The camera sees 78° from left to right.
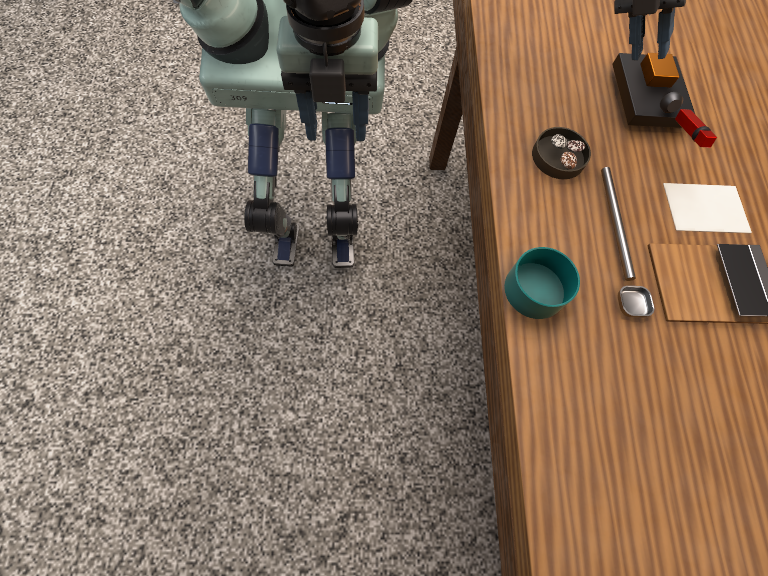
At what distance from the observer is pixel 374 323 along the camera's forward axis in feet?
5.091

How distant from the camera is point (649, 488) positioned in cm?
66.4

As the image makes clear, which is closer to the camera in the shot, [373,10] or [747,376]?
[747,376]

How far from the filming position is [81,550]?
125.0cm

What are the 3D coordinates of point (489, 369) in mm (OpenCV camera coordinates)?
(183, 141, 823)

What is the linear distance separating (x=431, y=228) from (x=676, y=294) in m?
1.005

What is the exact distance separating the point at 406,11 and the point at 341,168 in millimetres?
1370

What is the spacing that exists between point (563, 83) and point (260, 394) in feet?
3.761

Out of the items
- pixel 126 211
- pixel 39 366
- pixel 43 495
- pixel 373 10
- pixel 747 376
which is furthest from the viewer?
pixel 126 211

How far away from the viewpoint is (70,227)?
1.609 m

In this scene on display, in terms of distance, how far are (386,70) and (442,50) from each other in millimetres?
279

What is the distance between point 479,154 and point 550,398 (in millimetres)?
483

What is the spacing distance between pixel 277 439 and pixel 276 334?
0.322 m

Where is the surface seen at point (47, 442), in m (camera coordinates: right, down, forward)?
(-0.954, 0.438, 1.345)

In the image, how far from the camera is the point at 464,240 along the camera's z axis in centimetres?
169.7

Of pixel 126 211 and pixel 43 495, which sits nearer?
pixel 43 495

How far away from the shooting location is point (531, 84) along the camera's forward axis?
37.37 inches

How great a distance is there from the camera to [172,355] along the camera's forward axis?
1465 millimetres

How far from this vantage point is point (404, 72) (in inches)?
78.46

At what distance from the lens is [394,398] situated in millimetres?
1462

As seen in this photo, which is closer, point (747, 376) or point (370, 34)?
point (370, 34)

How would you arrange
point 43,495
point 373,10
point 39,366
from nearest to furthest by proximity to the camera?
1. point 373,10
2. point 43,495
3. point 39,366

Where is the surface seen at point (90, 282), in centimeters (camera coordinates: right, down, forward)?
(-95.1, -1.8, 153.8)
